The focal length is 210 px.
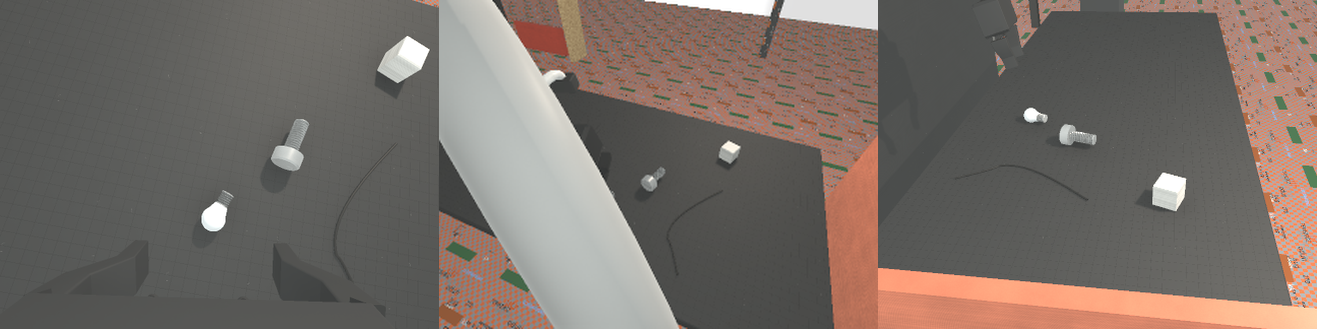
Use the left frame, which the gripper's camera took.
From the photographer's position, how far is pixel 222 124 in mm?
299

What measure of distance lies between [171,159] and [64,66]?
19.5 cm

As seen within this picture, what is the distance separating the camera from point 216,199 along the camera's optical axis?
28.0 cm

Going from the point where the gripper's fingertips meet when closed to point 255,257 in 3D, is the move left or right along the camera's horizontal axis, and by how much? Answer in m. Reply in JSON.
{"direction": "right", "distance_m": 0.053}

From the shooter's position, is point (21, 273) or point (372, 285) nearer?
point (21, 273)

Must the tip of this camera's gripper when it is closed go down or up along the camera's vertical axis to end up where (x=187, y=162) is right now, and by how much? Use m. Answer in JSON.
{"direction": "up", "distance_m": 0.065}

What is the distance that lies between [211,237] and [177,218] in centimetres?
4.9

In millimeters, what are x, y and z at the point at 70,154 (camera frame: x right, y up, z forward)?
(-188, 12, 270)

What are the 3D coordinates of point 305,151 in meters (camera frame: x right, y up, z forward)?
(0.124, 0.019, 0.306)

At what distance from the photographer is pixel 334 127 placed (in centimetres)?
31.7

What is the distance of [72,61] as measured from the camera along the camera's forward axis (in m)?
0.292

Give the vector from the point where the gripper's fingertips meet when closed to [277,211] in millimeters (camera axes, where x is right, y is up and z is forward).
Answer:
(84, 1, 142)

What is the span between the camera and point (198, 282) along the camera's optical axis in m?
0.259

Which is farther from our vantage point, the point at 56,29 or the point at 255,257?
the point at 56,29

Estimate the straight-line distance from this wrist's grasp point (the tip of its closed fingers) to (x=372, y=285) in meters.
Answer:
0.267

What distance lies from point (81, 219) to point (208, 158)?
172mm

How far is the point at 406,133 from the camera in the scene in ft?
1.080

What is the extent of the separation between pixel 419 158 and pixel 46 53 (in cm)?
55.9

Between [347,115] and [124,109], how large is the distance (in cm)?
32.5

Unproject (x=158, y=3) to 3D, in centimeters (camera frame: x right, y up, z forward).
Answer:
(-9.2, 24.3, 32.3)

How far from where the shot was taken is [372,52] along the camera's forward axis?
0.350 m

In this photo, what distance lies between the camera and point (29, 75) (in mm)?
282

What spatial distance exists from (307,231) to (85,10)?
441 millimetres

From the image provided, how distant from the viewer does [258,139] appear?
301mm
